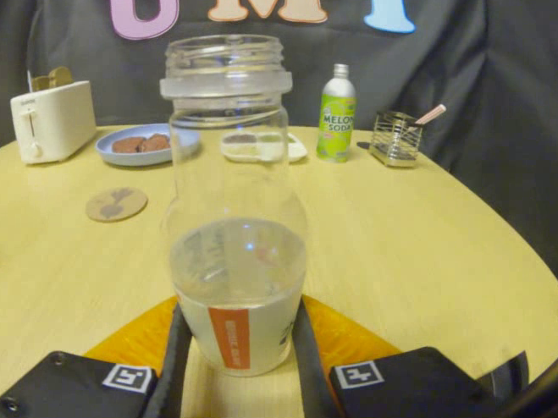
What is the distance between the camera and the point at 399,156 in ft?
1.571

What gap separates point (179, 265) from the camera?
94 millimetres

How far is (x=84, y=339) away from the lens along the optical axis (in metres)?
0.153

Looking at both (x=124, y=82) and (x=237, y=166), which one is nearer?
(x=237, y=166)

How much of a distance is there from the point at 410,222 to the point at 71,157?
2.044ft

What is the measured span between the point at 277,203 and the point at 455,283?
10.49 inches

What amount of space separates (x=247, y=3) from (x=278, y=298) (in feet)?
2.810

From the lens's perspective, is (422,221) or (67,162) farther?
(67,162)

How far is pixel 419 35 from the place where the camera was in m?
0.573

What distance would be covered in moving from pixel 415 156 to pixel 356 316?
1.296ft

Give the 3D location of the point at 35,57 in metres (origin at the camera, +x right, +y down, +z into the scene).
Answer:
(-0.922, -0.667, 0.581)

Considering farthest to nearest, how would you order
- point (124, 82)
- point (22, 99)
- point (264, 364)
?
1. point (124, 82)
2. point (22, 99)
3. point (264, 364)

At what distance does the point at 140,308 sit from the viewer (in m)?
0.194

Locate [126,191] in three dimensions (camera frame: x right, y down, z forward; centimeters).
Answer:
(-21.4, -2.6, 34.9)

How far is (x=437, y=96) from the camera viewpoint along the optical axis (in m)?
0.669

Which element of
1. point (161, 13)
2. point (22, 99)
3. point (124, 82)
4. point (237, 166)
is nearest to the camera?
point (237, 166)

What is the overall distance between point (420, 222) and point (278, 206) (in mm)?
313

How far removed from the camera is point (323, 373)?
79 millimetres

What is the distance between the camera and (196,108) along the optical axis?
73 mm

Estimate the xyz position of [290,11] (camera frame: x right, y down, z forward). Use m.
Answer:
(0.058, -0.636, 0.593)

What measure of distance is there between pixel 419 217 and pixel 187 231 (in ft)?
1.143

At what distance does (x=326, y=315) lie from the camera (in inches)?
5.02

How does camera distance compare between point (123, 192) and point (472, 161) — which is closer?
point (123, 192)
